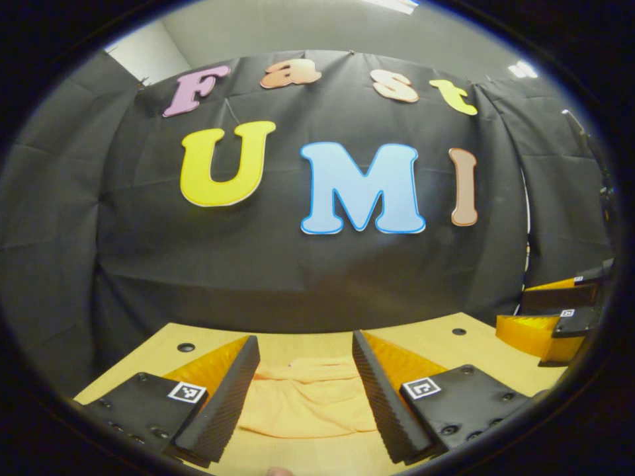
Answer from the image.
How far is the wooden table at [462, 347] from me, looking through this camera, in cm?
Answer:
44.9
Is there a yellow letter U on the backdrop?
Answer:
Yes, a yellow letter U is on the backdrop.
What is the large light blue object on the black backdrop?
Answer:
It is a letter M.
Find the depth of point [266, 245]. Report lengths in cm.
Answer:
62.8
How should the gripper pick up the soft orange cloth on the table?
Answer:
Pinch a fold and lift gently.
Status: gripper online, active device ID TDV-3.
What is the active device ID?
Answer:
TDV-3
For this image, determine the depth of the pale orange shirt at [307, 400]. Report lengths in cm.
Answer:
31.9
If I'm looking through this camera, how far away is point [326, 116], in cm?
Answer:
62.4
